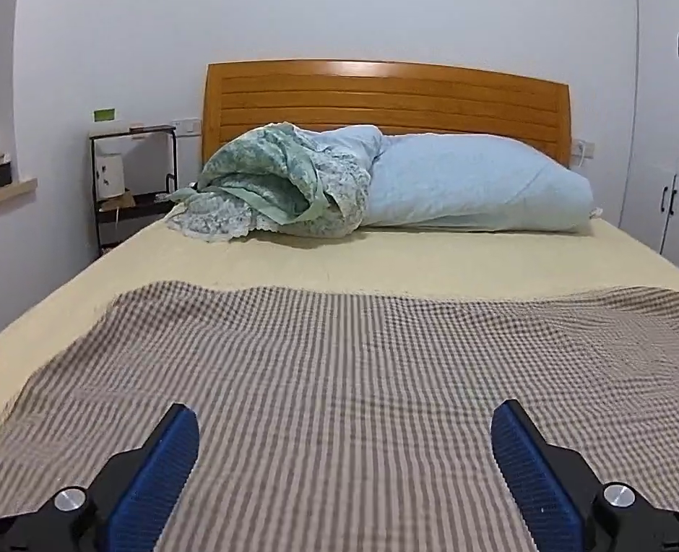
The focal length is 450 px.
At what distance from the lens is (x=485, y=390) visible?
571 mm

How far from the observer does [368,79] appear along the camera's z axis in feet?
5.904

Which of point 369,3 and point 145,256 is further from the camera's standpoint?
point 369,3

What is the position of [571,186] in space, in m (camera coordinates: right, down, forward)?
(0.758, -0.298, 1.302)

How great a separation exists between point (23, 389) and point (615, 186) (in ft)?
8.141

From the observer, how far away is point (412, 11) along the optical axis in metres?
1.727

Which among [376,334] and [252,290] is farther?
[252,290]

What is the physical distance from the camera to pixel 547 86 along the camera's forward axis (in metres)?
1.784

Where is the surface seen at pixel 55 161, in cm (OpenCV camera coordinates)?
(-115.9, -47.5, 150.5)

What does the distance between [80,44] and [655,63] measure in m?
2.668

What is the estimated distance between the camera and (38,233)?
56.76 inches

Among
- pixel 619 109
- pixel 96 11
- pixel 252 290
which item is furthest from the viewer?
pixel 619 109

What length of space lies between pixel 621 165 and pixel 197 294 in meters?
2.174

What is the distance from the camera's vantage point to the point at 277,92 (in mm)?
1809

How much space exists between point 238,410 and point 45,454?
0.247 m

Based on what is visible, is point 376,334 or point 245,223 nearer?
point 376,334

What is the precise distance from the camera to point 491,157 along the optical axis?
1.380m

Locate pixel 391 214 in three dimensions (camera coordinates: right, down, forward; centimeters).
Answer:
(15.4, -18.1, 130.4)

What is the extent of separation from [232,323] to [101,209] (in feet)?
4.256

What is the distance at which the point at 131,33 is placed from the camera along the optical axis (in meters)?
1.735

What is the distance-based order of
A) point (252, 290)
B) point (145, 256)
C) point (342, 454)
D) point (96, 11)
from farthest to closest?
point (96, 11) > point (145, 256) > point (252, 290) > point (342, 454)

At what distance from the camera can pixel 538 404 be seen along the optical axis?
0.535 meters

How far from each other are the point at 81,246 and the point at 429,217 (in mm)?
1487
